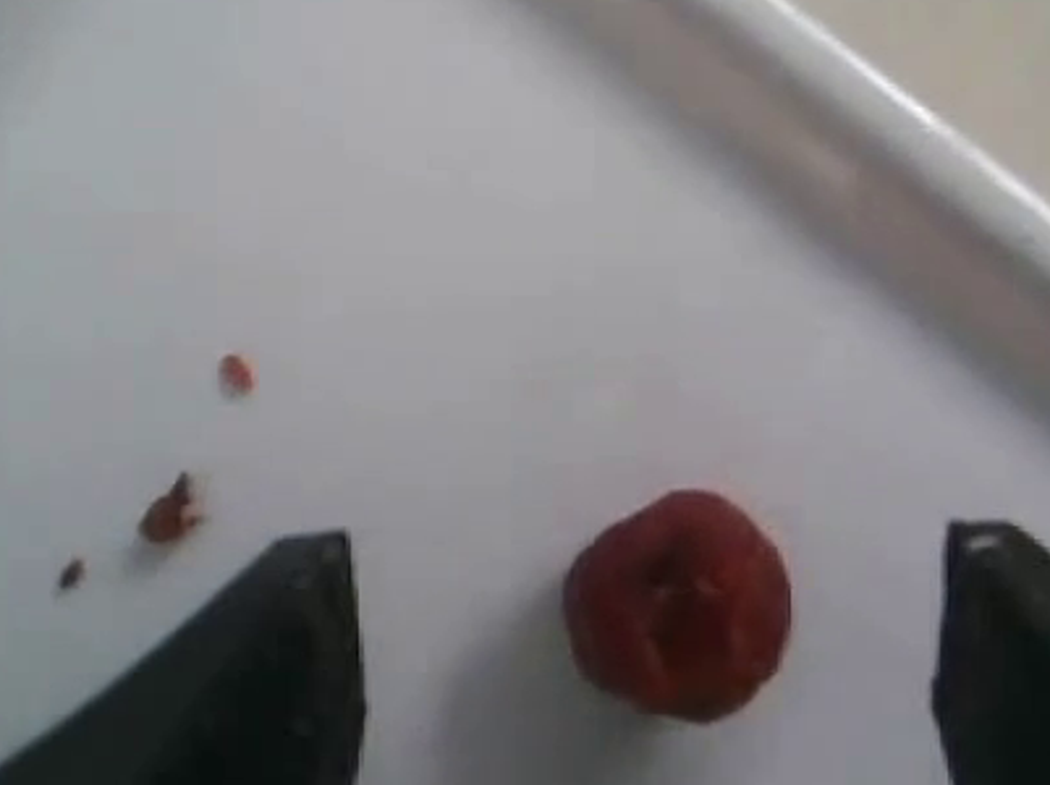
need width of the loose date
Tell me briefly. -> 0.024 meters
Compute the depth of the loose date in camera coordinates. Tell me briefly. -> Approximately 0.136 meters.
